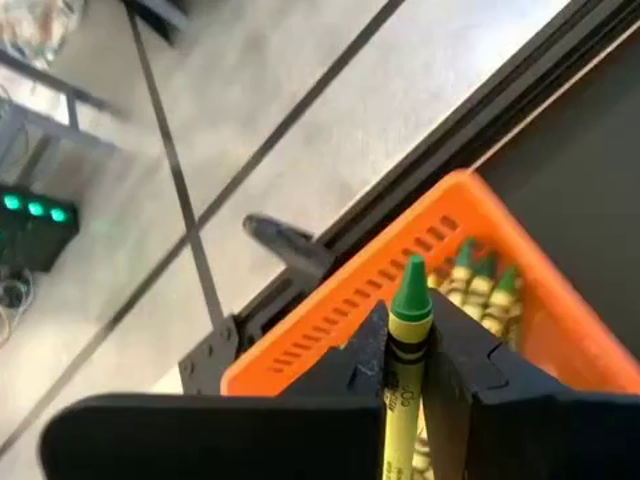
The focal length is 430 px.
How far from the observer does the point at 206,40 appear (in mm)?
2228

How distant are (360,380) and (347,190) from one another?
1307 mm

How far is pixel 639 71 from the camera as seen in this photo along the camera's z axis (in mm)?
167

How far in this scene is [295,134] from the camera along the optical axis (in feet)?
5.271

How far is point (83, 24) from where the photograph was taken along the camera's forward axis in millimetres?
3659

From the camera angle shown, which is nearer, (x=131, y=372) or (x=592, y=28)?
(x=592, y=28)

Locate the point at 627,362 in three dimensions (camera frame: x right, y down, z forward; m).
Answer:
(0.078, 0.031, 0.103)

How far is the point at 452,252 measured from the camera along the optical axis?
0.180m

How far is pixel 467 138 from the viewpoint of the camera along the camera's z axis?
19.5 centimetres

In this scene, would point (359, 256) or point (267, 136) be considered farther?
point (267, 136)

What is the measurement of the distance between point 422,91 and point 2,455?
2.832 metres

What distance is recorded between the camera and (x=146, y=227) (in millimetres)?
2082

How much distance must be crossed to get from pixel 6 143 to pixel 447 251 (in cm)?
285.5

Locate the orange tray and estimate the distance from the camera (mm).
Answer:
[320,327], 190 mm

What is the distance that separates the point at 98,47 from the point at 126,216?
177.5cm

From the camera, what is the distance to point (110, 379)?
192.4 centimetres

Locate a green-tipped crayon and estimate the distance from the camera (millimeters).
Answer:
(404, 350), 88 millimeters

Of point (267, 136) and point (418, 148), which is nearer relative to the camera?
point (418, 148)

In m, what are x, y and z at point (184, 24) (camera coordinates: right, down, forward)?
(-0.746, -1.195, 2.455)
